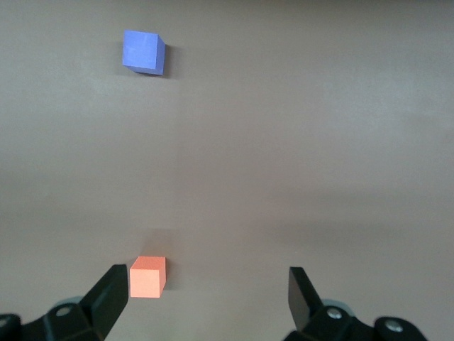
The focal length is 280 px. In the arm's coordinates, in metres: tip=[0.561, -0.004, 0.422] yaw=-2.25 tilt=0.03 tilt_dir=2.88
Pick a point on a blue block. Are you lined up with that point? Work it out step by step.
Blue block: at (144, 47)
Where the gripper would land: (219, 171)
Error right in the picture: about -0.129 m
Error up in the picture: about 0.231 m
Picture right, in the arm's axes = (cos(yaw), sin(yaw)) = (cos(-2.25), sin(-2.25)) = (-0.628, -0.778)
Picture up, in the arm's axes = (-sin(yaw), cos(yaw)) = (0.778, -0.628)
Move = error right * picture right + error up * picture up = -0.129 * (-0.628, -0.778) + 0.231 * (0.778, -0.628) = (0.261, -0.045) m
New position = tip + move = (0.561, -0.004) + (0.261, -0.045) = (0.822, -0.049) m
Length of the move = sqrt(0.261^2 + (-0.045)^2) = 0.265 m
Lined up (within 0.02 m)? 0.265 >= 0.02, so no
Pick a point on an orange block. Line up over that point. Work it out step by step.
Orange block: at (147, 271)
Where the gripper would land: (219, 171)
Error right in the picture: about -0.149 m
Error up in the picture: about -0.196 m
Picture right, in the arm's axes = (cos(yaw), sin(yaw)) = (cos(-2.25), sin(-2.25)) = (-0.628, -0.778)
Picture up, in the arm's axes = (-sin(yaw), cos(yaw)) = (0.778, -0.628)
Move = error right * picture right + error up * picture up = -0.149 * (-0.628, -0.778) + (-0.196) * (0.778, -0.628) = (-0.059, 0.239) m
New position = tip + move = (0.561, -0.004) + (-0.059, 0.239) = (0.502, 0.235) m
Length of the move = sqrt((-0.059)^2 + 0.239^2) = 0.246 m
Lined up to begin with (within 0.02 m)? 0.246 >= 0.02, so no
